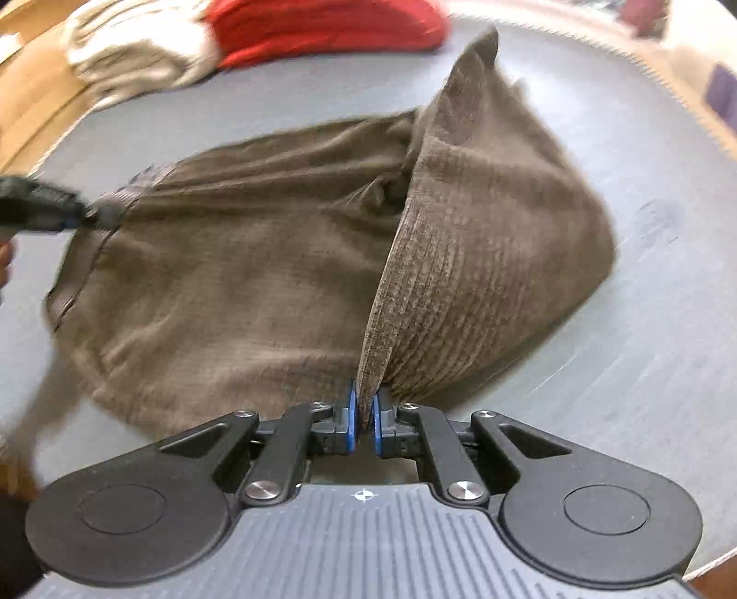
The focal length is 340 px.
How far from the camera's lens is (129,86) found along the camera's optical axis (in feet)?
2.336

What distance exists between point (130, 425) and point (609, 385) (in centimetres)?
41.4

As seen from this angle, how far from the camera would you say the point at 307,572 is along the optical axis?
39 millimetres

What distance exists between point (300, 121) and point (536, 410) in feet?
1.707

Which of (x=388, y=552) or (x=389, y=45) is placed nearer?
(x=388, y=552)

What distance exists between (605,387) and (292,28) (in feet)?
3.045

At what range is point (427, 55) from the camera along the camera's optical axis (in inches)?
25.06

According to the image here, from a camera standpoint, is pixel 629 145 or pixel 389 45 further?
pixel 389 45

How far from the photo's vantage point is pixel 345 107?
1.655 ft

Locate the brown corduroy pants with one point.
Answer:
(240,257)

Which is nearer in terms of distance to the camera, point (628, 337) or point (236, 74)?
point (628, 337)

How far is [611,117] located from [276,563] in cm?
78.5

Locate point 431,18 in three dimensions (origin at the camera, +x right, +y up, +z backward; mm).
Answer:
(146, 672, -572)

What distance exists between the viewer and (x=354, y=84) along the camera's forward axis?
557 millimetres

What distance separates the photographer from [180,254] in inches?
11.79

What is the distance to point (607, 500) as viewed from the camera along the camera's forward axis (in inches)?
1.88

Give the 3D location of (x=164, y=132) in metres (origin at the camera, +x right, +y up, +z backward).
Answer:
(-0.430, 0.374, -0.561)

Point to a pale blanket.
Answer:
[134, 50]

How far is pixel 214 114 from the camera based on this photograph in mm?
561
